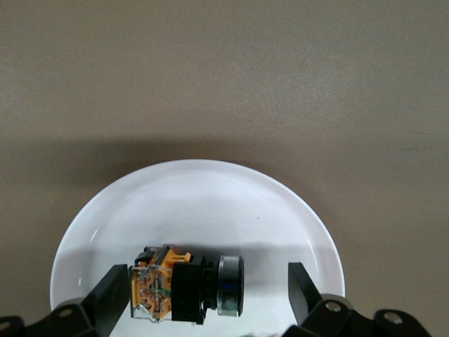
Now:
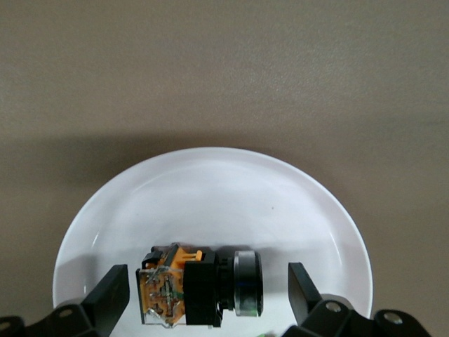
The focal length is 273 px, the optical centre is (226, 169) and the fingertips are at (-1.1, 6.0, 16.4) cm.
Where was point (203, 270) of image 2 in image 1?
[190, 271]
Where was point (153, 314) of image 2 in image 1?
[142, 309]
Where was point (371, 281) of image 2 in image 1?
[343, 290]
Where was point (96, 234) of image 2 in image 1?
[94, 231]
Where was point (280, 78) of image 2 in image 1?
[271, 100]
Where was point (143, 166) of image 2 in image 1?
[142, 173]
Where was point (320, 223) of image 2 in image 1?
[300, 234]
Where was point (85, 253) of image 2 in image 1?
[83, 248]
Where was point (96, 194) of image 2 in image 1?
[97, 195]
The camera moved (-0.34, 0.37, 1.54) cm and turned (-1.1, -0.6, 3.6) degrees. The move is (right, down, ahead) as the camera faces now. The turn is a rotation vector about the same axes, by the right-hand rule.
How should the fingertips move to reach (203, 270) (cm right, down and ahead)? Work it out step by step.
In image 1: (190, 271)
Lens distortion: small
Without the rotation = (190, 271) rotated by (1.1, 0.6, -3.6) degrees = (199, 267)
Parallax in x = 199 - 203 = -4 px, too small to triangulate
Depth ≈ 14.3 cm
Right of the camera = (x - centre x) × depth / focal length = (203 - 226) × 14.3 / 273 = -1.2 cm
Down from the camera = (y - centre y) × depth / focal length = (270 - 169) × 14.3 / 273 = 5.3 cm
Offset = (right, down, depth) - fingertips = (-1.2, 5.3, 14.3) - (-1.1, 6.0, 16.4) = (-0.1, -0.7, -2.1) cm
Between the fingers? yes
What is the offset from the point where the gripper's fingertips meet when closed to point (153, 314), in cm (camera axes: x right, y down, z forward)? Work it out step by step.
In image 1: (142, 309)
Lens distortion: small
Without the rotation = (142, 309) rotated by (1.1, 0.6, -3.6) degrees = (155, 307)
Parallax in y = 307 - 314 = -7 px, too small to triangulate
Depth ≈ 14.4 cm
Right of the camera = (x - centre x) × depth / focal length = (153 - 226) × 14.4 / 273 = -3.9 cm
Down from the camera = (y - centre y) × depth / focal length = (314 - 169) × 14.4 / 273 = 7.6 cm
Offset = (right, down, depth) - fingertips = (-3.9, 7.6, 14.4) - (-1.1, 6.0, 16.4) = (-2.8, 1.6, -2.0) cm
Between the fingers? maybe
